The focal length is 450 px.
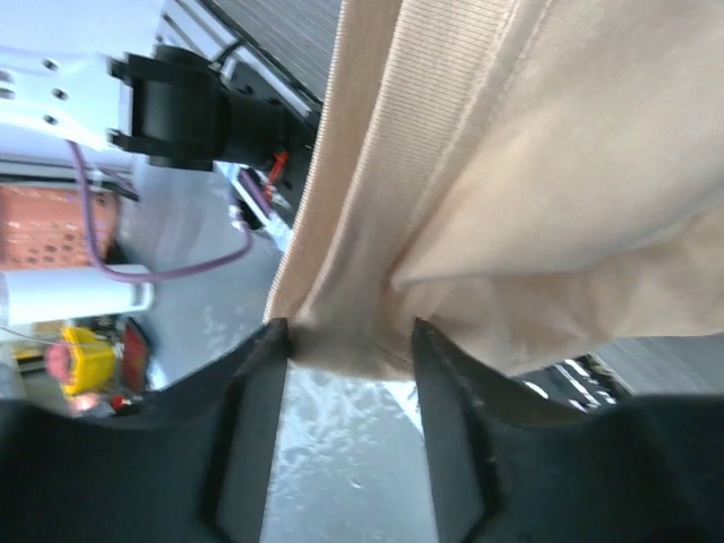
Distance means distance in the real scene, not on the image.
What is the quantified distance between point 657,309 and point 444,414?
16.1cm

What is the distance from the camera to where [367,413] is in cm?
37.5

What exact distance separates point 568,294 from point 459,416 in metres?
0.130

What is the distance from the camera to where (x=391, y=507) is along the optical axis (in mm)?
362

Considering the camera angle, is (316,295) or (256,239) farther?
(256,239)

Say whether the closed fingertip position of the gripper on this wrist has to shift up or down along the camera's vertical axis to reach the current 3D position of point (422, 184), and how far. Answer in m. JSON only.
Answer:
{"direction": "up", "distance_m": 0.042}

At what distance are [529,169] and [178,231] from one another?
56.2cm

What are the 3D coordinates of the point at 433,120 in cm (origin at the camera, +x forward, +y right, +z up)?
(10.9, 1.9, 3.8)

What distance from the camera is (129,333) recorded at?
27.58 inches

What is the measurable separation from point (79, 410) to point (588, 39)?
382.8cm

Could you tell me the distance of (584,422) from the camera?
0.134 feet

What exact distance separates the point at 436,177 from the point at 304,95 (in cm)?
33.0

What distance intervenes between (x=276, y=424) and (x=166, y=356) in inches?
23.03

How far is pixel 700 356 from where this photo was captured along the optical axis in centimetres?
21.9

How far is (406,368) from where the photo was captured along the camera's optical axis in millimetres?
163

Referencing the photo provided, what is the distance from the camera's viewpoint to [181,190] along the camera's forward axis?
23.09 inches

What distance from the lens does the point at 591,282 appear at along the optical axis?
0.199 meters

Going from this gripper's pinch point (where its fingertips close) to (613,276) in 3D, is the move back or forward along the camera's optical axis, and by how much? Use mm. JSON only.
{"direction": "forward", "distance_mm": 54}

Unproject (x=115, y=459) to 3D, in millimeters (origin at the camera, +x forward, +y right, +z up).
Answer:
(48, -26, -20)

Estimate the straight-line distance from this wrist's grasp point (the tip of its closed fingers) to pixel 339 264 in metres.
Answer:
0.031

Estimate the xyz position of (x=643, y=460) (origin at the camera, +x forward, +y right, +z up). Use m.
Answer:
(0.036, 0.024, -0.015)

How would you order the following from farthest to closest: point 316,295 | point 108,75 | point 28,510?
point 108,75, point 316,295, point 28,510

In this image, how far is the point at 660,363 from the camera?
231mm

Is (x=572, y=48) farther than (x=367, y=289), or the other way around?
(x=367, y=289)

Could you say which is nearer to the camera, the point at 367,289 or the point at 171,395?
the point at 171,395

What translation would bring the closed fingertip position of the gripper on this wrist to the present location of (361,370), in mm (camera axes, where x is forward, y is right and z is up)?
(8, 4, -15)

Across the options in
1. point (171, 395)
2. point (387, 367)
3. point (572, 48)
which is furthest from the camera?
point (387, 367)
